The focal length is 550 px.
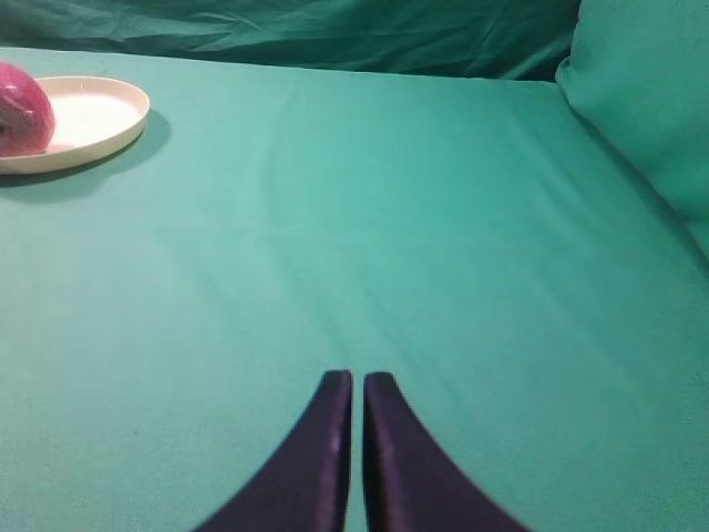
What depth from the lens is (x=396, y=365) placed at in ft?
0.92

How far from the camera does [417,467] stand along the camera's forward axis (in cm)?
8.0

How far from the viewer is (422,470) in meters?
0.08

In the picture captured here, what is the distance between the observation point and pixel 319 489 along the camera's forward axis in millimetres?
74

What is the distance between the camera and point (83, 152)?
0.40 m

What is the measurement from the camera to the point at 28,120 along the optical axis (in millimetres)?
386

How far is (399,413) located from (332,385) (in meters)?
0.02

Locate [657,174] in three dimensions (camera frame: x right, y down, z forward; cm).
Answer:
(22.5, -6.1, 40.8)

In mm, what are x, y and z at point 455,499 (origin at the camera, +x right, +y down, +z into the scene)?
(13, 32, 72)

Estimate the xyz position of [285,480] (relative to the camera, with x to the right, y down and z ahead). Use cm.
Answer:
(-0.9, 3.1, 7.7)

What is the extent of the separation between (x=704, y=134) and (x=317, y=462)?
0.38 metres

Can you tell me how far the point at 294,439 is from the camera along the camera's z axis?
8.8cm

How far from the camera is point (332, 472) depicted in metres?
0.08

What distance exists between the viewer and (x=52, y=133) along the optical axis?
0.41 metres

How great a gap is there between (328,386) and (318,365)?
0.567ft
